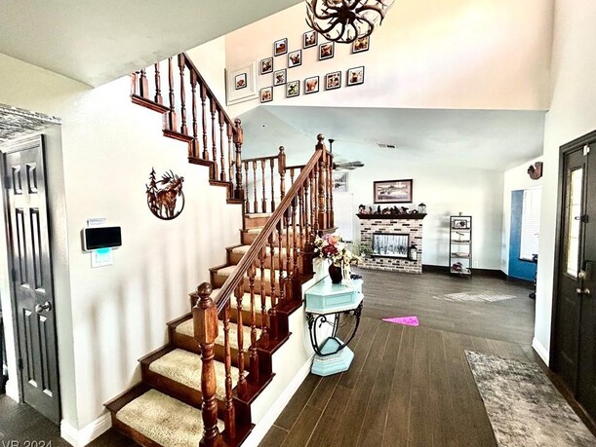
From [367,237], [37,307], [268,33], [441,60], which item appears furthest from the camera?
[367,237]

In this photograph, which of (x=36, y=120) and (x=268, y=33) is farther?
(x=268, y=33)

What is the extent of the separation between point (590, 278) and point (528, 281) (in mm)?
4438

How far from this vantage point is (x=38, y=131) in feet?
5.74

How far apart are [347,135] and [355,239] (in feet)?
12.6

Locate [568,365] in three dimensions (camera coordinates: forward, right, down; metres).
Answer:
(2.22, 2.45, 1.29)

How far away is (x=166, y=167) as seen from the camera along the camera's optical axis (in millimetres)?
2307

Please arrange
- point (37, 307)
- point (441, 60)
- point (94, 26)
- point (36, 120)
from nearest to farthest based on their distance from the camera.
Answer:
1. point (94, 26)
2. point (36, 120)
3. point (37, 307)
4. point (441, 60)

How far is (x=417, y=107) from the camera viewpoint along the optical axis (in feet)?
10.1

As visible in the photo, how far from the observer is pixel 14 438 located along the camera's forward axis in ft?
5.93

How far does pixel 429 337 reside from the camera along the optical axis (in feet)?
10.4

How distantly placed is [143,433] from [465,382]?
2.66m

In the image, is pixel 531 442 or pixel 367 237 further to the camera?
pixel 367 237

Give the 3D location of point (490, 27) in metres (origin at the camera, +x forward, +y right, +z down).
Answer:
(2.75, 2.11, -2.15)

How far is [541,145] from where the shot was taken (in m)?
3.91

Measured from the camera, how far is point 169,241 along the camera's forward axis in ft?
7.60

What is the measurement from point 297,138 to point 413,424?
5.05 metres

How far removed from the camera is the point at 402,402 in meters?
2.09

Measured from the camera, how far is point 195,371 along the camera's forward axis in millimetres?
1903

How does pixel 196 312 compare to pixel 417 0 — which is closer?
pixel 196 312

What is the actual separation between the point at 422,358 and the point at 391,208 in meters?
4.97

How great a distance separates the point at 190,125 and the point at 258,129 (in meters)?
2.06

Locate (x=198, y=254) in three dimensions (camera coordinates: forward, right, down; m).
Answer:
(2.63, -1.02, 0.32)
